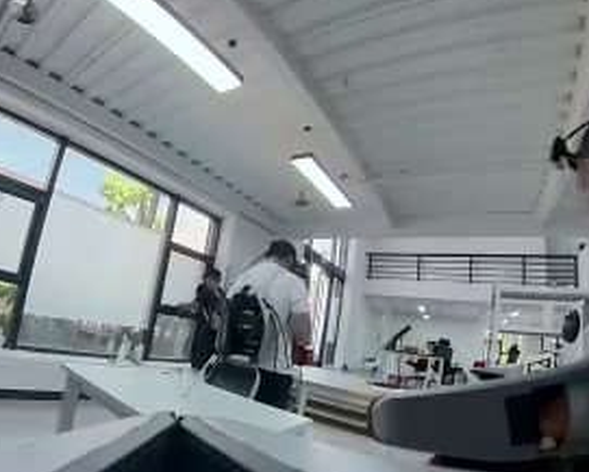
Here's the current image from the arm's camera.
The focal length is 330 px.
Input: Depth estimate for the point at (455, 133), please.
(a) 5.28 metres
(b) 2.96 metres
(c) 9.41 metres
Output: (b) 2.96 metres
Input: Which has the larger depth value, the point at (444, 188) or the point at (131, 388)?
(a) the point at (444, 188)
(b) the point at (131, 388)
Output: (a) the point at (444, 188)
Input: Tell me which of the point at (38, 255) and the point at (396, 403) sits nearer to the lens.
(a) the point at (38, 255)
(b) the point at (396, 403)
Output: (b) the point at (396, 403)
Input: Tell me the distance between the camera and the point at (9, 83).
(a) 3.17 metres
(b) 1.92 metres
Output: (b) 1.92 metres
